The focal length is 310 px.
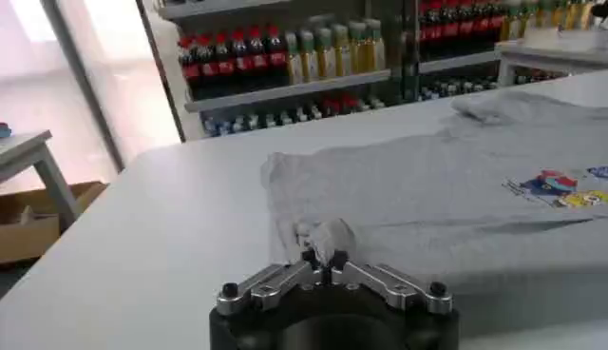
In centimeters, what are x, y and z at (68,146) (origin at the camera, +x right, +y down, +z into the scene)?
(-148.2, -20.1, 195.1)

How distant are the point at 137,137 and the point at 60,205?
3.466 ft

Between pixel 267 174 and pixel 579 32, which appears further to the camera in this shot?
pixel 579 32

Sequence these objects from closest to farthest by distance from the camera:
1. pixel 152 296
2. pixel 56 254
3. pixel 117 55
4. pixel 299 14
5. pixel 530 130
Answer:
pixel 152 296
pixel 56 254
pixel 530 130
pixel 299 14
pixel 117 55

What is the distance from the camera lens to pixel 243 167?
0.486m

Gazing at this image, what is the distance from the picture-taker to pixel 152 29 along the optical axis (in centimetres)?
117.9

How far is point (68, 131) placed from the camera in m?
1.910

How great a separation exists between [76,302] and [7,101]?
7.267 ft

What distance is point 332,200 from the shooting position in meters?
0.359

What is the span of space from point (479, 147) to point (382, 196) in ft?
0.568

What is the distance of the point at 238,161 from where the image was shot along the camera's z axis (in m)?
0.512

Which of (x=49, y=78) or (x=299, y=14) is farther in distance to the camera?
(x=49, y=78)

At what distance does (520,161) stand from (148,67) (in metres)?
1.943

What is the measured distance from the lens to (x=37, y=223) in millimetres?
1606

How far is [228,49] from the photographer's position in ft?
4.170

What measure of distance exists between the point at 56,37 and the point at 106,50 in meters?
0.244

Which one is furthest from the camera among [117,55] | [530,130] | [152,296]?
[117,55]

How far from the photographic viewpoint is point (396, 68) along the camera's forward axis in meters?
1.314

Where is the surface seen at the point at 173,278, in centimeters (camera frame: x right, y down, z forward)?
(-12.1, 9.1, 28.6)

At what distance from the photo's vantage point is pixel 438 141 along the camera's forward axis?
45.0 centimetres

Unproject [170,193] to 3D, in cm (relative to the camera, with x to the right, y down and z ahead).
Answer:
(-18.9, 2.0, 44.0)

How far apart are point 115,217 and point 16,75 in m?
2.018

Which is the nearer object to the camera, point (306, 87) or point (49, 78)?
point (306, 87)
